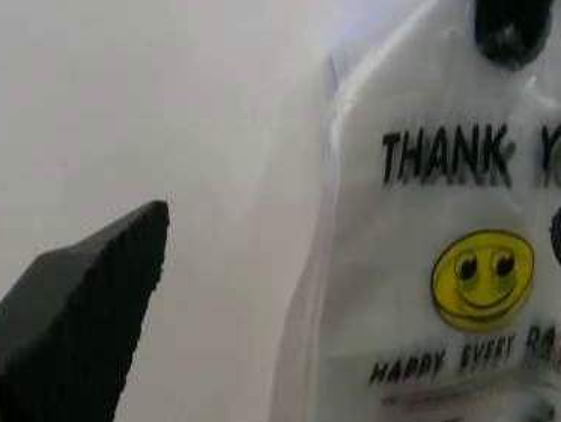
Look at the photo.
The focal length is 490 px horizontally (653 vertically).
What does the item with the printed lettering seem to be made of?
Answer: It seems to be made of thin, translucent plastic.
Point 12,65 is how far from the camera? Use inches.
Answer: 15.7
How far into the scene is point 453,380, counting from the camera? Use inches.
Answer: 17.0
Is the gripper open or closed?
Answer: It looks open.
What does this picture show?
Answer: A dark gripper finger at the left is near a whitish bag printed with a yellow smiley face and black lettering, against a plain pale background.
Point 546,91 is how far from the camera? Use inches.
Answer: 15.4
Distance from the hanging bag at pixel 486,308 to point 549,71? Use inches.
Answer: 6.3
